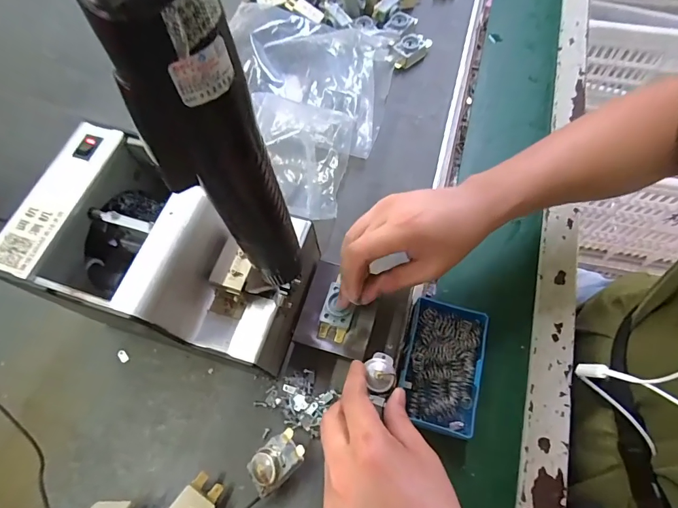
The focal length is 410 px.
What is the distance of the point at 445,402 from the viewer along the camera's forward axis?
1.185 ft

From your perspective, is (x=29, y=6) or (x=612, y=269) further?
(x=29, y=6)

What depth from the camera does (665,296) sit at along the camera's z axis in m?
0.332

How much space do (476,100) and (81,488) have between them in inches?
22.93

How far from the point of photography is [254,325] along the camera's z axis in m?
0.307

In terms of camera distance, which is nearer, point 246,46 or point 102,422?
point 102,422

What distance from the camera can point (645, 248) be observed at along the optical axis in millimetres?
819

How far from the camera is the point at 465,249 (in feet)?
1.023

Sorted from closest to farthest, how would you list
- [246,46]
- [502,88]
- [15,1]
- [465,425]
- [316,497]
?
[316,497] → [465,425] → [246,46] → [502,88] → [15,1]

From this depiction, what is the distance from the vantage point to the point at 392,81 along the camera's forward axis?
49.1 centimetres

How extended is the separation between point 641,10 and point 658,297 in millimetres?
1404

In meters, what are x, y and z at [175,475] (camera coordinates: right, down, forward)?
(-0.137, 0.186, 0.343)

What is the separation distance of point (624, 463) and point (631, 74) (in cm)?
84.2

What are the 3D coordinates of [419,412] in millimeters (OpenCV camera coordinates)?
(72, 142, 362)

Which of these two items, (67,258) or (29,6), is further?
(29,6)

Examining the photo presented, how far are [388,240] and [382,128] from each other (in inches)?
8.63

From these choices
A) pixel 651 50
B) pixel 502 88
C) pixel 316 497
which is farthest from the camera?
pixel 651 50

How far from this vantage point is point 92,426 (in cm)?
35.9

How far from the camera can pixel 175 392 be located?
1.213 ft

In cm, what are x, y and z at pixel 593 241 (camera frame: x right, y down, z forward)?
(52.1, -2.6, 82.1)

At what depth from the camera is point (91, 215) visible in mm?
296

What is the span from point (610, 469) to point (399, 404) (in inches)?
8.29

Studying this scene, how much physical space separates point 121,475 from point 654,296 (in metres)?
0.478
